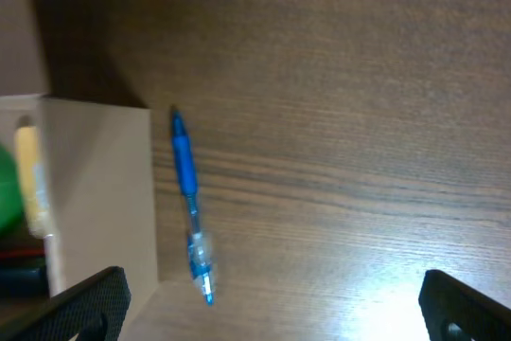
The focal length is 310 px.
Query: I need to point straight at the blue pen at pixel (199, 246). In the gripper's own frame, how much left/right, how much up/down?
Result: It's 5.7cm to the left and 7.6cm down in the gripper's frame.
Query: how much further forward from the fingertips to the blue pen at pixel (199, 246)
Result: About 11.2cm, forward only.
